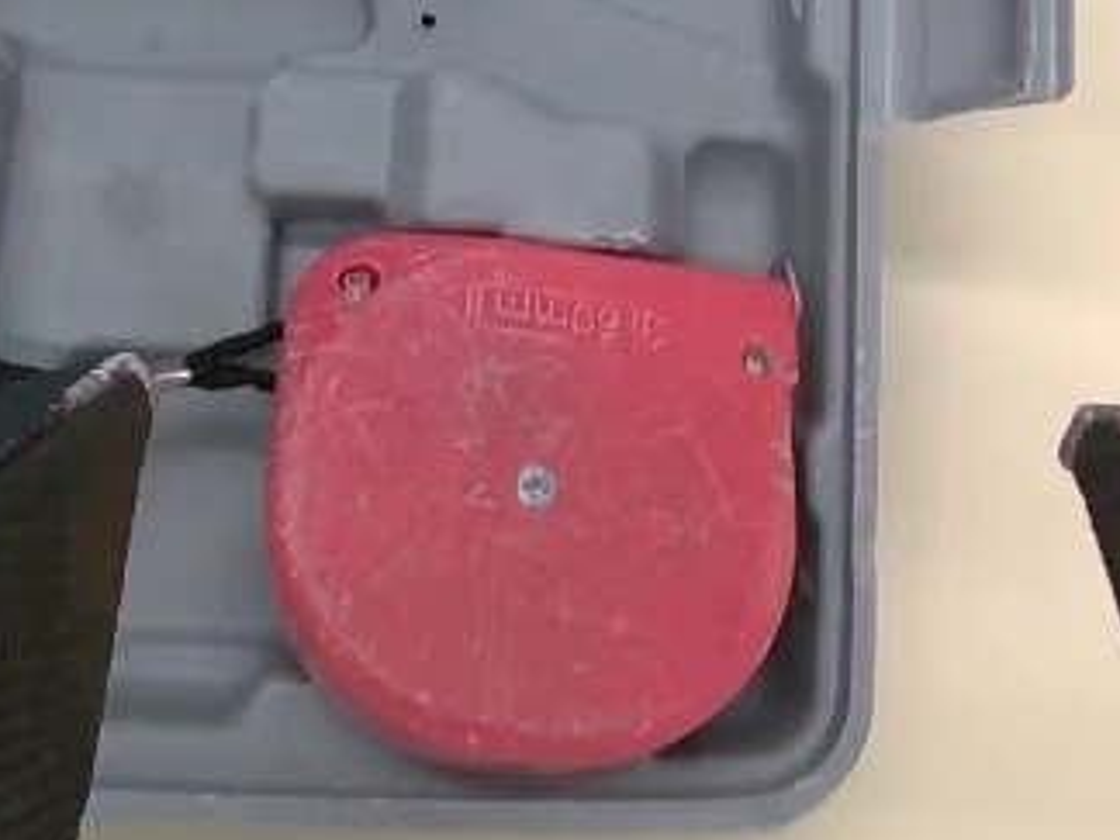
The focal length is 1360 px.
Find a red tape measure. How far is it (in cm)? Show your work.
Pixel: (551, 547)
Opposite edges: (270, 490), (798, 523)
Size in the image = sqrt((798 - 270)**2 + (523 - 490)**2) = 529 px
Real size ~ 5.8 cm
Depth = focal length * real size / size in the image = 1360 * 5.8 / 529 = 14.9 cm
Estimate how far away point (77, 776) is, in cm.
8.3
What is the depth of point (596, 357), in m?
0.15
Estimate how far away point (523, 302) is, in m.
0.15
